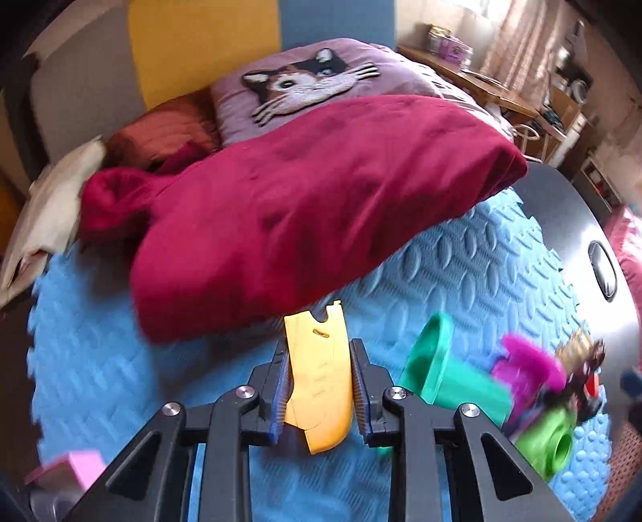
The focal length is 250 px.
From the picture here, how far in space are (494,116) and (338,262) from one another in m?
1.02

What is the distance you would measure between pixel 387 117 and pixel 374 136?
3.2cm

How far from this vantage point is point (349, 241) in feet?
0.42

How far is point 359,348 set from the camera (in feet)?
0.35

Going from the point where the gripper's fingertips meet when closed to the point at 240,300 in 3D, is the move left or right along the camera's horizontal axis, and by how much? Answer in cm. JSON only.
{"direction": "left", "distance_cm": 3.7}

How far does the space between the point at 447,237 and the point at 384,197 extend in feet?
0.25

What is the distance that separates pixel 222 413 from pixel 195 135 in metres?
0.41

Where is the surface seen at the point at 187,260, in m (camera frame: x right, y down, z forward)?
(-0.060, -0.009, 0.101)

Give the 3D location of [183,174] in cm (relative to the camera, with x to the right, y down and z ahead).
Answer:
(-10.7, -8.3, 16.0)

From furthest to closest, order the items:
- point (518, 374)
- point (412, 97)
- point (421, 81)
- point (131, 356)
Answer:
point (421, 81) → point (412, 97) → point (131, 356) → point (518, 374)

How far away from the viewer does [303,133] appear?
0.579ft

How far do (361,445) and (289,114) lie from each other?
43.0 centimetres

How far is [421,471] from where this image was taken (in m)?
0.04

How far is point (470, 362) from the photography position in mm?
127

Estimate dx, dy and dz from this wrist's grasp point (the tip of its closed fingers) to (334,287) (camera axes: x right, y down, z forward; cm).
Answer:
(0.8, -3.1, 0.5)

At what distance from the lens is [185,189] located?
0.14 m

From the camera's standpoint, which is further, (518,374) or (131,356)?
(131,356)

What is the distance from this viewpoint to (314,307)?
0.14 metres

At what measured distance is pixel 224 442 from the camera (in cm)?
5.3

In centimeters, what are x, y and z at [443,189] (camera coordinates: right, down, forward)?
(7.3, -5.3, 12.4)

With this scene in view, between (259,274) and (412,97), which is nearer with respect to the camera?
(259,274)

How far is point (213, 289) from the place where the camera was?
10.4 centimetres

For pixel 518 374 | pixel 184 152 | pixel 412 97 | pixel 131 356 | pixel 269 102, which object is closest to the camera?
pixel 518 374

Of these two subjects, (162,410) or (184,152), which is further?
(184,152)

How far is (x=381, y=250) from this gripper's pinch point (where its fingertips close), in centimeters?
6.4

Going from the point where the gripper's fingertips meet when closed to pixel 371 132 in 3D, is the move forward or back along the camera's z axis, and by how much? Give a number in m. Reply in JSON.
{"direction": "forward", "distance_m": 0.021}

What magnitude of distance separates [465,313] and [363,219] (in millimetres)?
92
